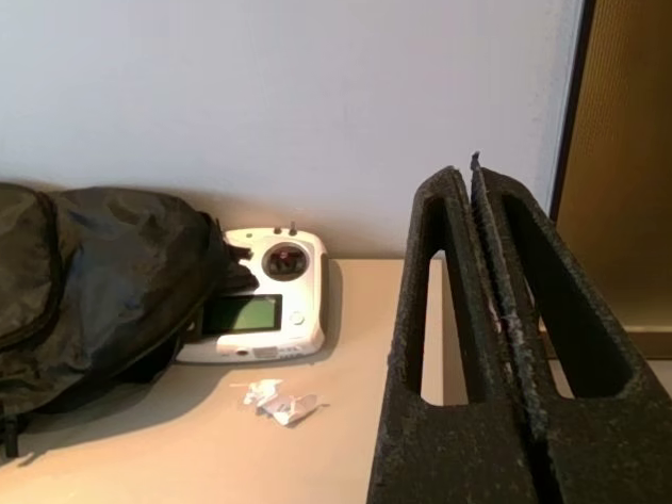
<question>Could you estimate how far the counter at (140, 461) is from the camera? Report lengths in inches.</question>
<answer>27.3</answer>
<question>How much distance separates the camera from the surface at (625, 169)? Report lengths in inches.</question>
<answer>28.1</answer>
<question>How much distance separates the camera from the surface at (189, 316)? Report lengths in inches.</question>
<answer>27.4</answer>
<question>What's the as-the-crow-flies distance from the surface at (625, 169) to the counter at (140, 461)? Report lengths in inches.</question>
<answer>22.9</answer>
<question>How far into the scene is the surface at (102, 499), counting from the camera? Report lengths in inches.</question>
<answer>26.5</answer>
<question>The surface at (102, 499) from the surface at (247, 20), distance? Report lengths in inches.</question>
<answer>18.4</answer>
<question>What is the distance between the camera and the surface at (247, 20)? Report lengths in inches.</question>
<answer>24.0</answer>
